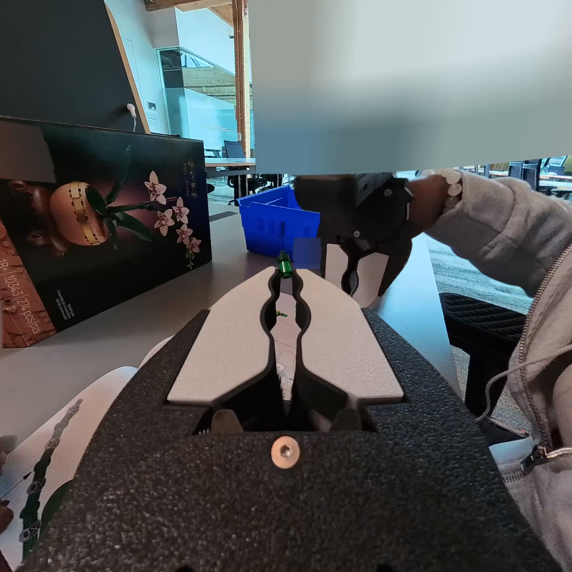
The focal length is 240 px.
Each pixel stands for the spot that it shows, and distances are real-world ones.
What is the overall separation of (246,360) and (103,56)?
49.5 cm

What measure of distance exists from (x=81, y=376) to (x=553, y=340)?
0.375 meters

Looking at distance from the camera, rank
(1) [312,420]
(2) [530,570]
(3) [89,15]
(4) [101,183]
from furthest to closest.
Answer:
(3) [89,15], (4) [101,183], (1) [312,420], (2) [530,570]

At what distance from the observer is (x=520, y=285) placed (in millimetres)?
265

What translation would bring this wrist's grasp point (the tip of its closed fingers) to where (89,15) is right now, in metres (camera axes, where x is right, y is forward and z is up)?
(-0.261, 0.175, 0.351)

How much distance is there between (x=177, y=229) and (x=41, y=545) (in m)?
0.351

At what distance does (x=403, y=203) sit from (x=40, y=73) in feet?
1.405

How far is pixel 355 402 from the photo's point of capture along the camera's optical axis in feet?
0.206

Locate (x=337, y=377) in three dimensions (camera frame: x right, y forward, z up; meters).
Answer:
(0.015, 0.069, -0.026)

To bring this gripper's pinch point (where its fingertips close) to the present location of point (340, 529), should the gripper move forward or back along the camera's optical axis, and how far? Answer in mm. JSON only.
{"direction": "back", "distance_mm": 104}

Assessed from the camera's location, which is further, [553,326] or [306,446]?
[553,326]

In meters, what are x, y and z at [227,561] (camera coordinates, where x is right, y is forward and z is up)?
(-0.009, 0.037, -0.043)

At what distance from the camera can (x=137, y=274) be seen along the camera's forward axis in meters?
0.312

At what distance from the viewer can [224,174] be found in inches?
101.54

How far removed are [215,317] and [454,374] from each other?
0.247 metres

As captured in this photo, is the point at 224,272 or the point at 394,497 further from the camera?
the point at 224,272

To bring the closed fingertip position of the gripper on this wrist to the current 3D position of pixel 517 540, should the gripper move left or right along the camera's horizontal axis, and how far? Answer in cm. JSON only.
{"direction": "right", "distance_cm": 4.0}

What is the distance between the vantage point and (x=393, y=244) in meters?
0.210

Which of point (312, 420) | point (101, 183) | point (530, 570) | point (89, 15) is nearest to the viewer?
point (530, 570)

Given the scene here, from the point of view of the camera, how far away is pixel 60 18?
0.292m

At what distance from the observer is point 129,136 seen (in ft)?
0.851

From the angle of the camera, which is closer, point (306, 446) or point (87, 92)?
point (306, 446)

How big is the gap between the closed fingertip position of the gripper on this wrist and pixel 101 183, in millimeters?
238

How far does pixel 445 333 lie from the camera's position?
28.8cm

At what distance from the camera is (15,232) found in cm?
20.2

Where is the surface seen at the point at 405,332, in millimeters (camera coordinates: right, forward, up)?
(142, 286, -56)

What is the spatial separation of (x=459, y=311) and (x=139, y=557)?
47.5 cm
